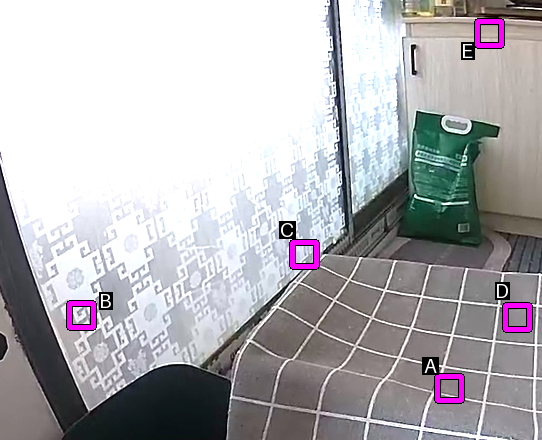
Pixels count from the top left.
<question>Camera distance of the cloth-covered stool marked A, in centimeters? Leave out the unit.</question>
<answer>29.0</answer>
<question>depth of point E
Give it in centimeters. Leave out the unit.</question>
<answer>137.7</answer>
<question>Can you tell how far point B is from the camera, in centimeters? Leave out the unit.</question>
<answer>64.0</answer>
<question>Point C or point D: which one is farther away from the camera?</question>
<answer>point C</answer>
